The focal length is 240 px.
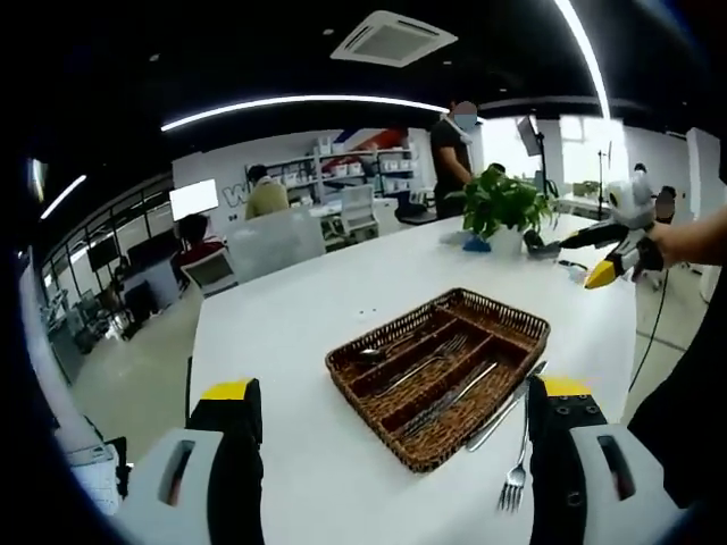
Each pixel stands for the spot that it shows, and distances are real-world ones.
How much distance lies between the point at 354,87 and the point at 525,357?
4.761 meters

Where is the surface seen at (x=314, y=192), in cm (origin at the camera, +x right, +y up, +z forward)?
(-163.1, 200.5, 512.3)

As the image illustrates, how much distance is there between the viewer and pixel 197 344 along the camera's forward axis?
0.511m

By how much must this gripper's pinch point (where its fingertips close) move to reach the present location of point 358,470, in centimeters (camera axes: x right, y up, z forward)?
(-3.1, -19.7, 11.0)

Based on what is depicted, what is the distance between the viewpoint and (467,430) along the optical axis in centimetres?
23.5

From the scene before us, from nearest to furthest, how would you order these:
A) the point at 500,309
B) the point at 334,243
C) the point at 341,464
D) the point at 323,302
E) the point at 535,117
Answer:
the point at 341,464, the point at 500,309, the point at 323,302, the point at 334,243, the point at 535,117

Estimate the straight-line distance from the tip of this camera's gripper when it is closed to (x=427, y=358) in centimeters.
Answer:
31.8

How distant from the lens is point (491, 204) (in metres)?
0.732

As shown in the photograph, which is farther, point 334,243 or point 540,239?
point 334,243

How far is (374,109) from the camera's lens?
15.166 ft

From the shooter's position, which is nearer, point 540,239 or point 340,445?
point 340,445

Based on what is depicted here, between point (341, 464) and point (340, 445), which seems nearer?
point (341, 464)

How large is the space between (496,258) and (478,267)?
0.120m

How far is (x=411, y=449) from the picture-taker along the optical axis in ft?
0.843

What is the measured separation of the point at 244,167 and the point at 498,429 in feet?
18.795

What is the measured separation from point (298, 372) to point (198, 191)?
9.838 feet

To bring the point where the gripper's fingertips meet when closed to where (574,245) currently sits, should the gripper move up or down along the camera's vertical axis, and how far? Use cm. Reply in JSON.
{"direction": "up", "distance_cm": 10.9}

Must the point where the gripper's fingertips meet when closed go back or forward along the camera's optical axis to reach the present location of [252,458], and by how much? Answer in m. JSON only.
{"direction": "back", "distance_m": 0.069}

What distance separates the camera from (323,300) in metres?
0.690

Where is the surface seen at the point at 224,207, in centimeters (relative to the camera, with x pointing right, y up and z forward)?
(-346.7, 155.5, 416.3)

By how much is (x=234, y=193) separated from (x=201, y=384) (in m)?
5.218

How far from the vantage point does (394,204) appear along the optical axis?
3171 mm

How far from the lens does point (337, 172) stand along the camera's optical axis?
504.6 cm

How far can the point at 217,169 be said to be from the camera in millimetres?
3864

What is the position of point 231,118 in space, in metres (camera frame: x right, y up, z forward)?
(-3.022, 3.159, 3.176)

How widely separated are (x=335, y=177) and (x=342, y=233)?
2.679 meters

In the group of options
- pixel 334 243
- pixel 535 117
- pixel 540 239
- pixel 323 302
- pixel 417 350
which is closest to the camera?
pixel 417 350
